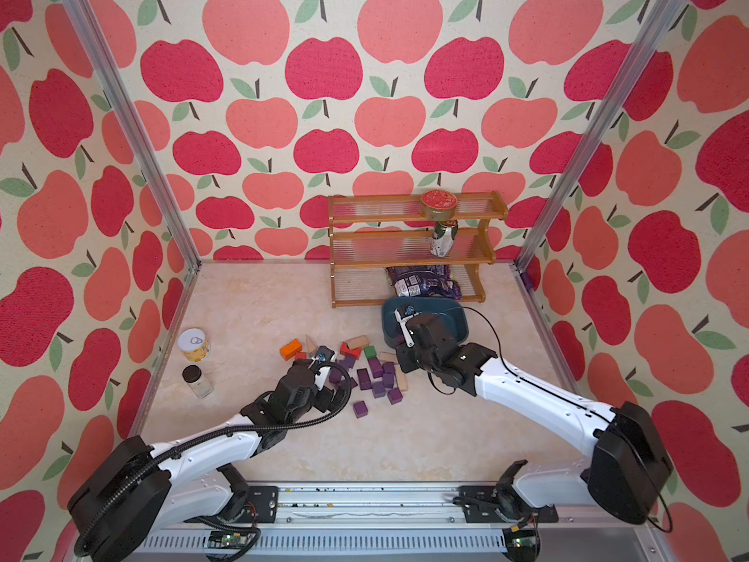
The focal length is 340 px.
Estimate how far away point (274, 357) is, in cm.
99.2
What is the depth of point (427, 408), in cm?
90.8
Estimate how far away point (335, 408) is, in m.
0.770
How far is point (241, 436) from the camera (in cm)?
56.9
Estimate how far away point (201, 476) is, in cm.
51.7
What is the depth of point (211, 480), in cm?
61.8
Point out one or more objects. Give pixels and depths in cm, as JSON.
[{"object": "purple brick", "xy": [395, 395], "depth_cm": 89.2}, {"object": "purple brick", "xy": [360, 410], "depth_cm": 87.1}, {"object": "red block", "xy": [356, 352], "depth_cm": 98.8}, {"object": "glass jar black lid", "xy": [192, 373], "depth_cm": 84.7}, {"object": "purple snack bag", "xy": [427, 281], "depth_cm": 106.6}, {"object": "purple brick", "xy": [364, 380], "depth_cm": 93.7}]
